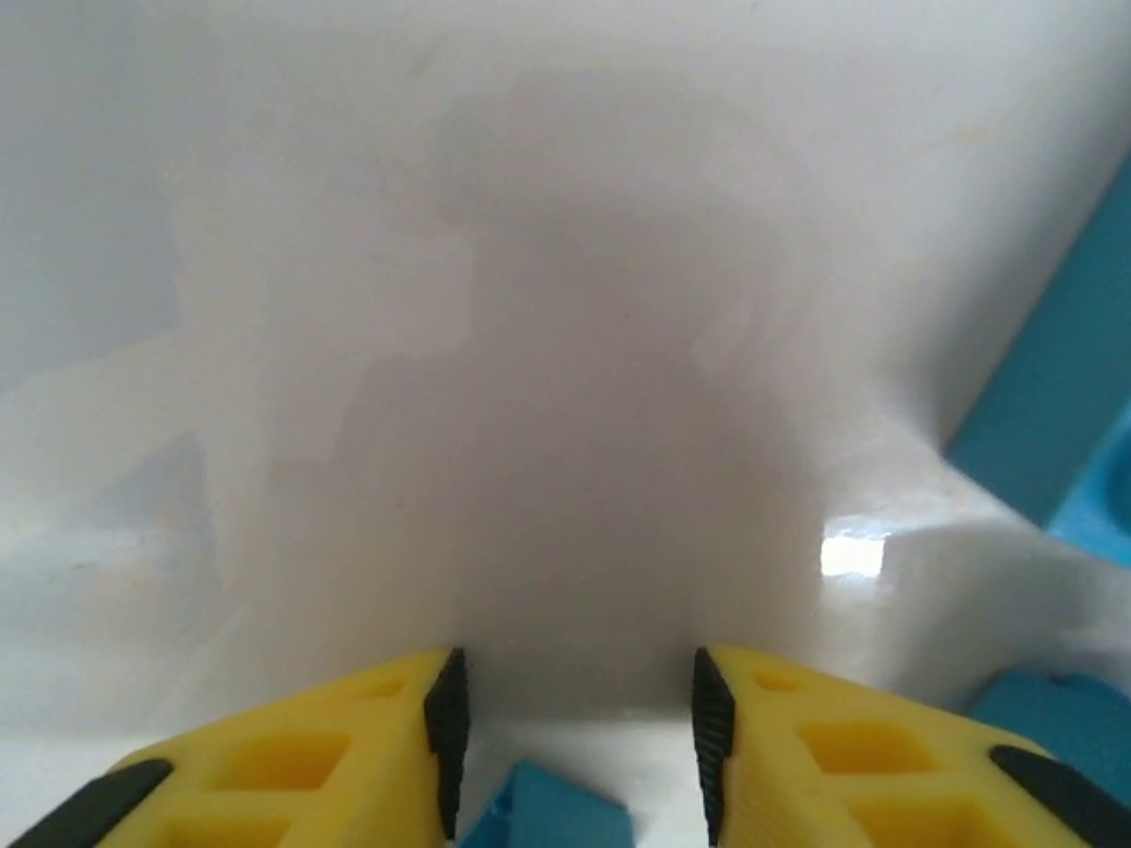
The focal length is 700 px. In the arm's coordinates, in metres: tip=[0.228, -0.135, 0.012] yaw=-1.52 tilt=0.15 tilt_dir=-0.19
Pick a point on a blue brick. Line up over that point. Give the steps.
Blue brick: at (548, 815)
Going straight down, the gripper lands at: (578, 681)
Gap right in the picture ~ -0.004 m
Gap up in the picture ~ -0.015 m
Picture right, in the arm's axes = (cos(yaw), sin(yaw)) = (cos(-1.52), sin(-1.52)) = (0.051, -0.999)
Picture up, in the arm's axes = (-sin(yaw), cos(yaw)) = (0.999, 0.051)
Move = gap right * picture right + gap up * picture up = -0.004 * (0.051, -0.999) + (-0.015) * (0.999, 0.051) = (-0.015, 0.003) m
Target = tip + move = (0.228, -0.135) + (-0.015, 0.003) = (0.213, -0.132) m
Distance to move = sqrt((-0.015)**2 + 0.003**2) = 0.015 m
Already lined up (within 0.02 m)? 0.015 < 0.02, so yes
